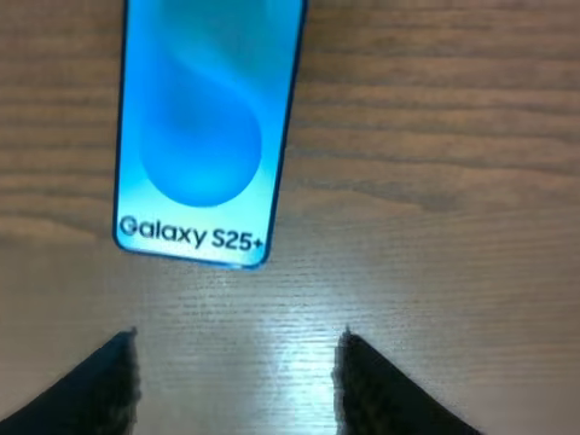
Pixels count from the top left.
Operator: How far apart sideways are the gripper tips and the phone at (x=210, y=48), and in what direction? Give it in centimetres.
Robot: Roughly 1.2cm to the left.
Operator: How much farther forward along the gripper's pointing direction is the phone than the fingertips? Give it in centimetres.
Robot: About 10.7cm.
